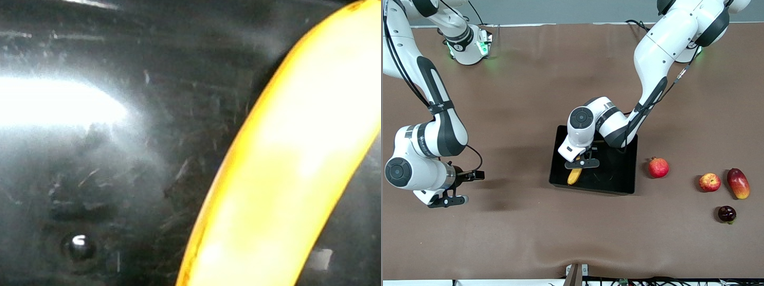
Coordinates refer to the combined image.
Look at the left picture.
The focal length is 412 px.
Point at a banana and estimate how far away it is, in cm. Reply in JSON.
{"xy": [276, 221], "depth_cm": 11.7}
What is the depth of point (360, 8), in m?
0.122
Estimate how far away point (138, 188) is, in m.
0.150
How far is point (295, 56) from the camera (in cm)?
12.0
